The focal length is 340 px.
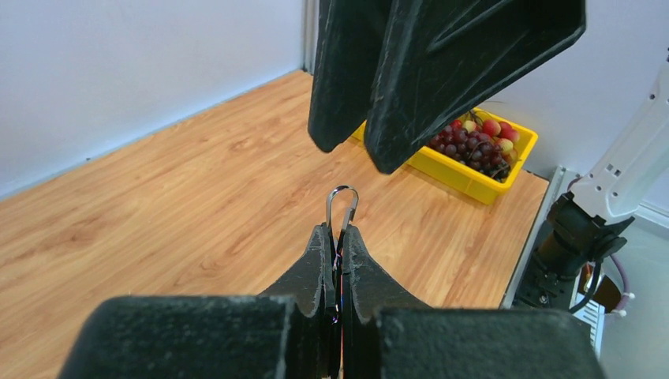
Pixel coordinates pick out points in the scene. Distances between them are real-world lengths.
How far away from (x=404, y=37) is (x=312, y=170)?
0.584 m

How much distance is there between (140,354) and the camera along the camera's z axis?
0.104ft

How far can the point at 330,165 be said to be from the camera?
685 mm

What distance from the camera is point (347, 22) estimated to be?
11.8 centimetres

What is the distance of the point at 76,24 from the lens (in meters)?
0.534

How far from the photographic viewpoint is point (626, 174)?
39.1 centimetres

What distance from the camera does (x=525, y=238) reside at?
59.6 centimetres

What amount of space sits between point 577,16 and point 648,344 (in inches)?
22.61

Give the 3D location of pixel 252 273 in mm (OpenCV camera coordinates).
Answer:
(-126, 116, 489)

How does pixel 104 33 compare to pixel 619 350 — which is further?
pixel 104 33

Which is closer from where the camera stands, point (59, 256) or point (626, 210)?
point (626, 210)

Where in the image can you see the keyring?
(341, 207)

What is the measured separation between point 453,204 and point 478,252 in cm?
11.0

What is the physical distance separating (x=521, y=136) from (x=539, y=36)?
0.718 m

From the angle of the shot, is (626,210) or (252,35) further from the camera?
(252,35)

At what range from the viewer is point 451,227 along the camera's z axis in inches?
23.56

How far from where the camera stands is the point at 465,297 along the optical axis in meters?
0.498

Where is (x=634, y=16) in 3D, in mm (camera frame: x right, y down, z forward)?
(497, -297, 570)
